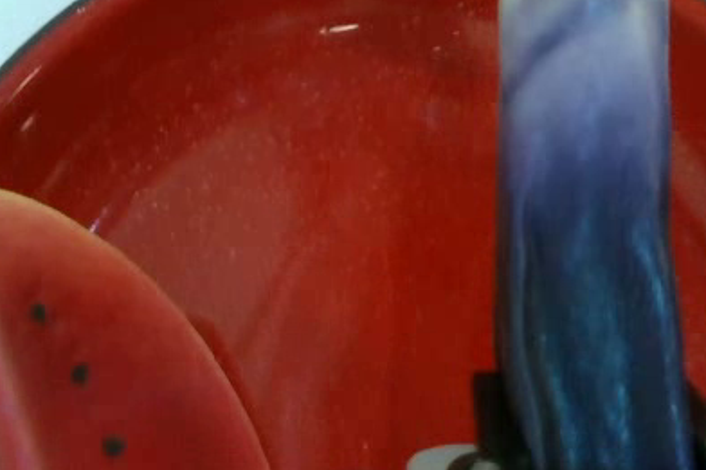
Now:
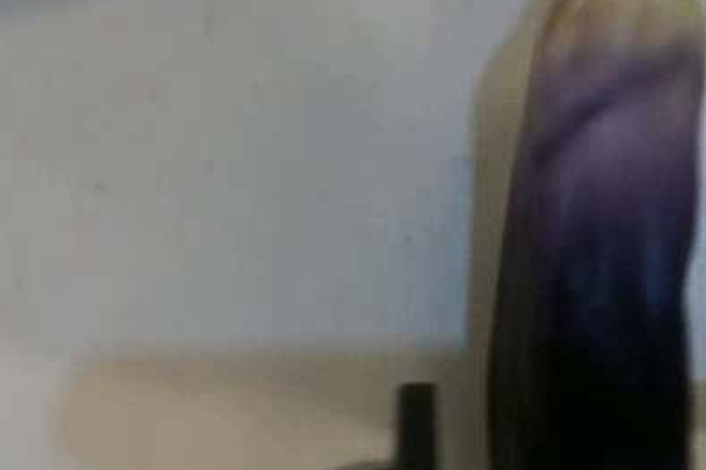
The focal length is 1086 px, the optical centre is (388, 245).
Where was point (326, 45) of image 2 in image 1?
out of view
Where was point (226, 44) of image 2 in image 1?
out of view
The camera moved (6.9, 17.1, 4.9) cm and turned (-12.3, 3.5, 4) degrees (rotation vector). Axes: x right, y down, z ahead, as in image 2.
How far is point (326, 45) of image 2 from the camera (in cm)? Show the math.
In image 1: out of view, so can't triangulate
Estimated depth ≈ 22.2 cm
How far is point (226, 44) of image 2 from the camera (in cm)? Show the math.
In image 1: out of view, so can't triangulate
Estimated depth ≈ 22.3 cm
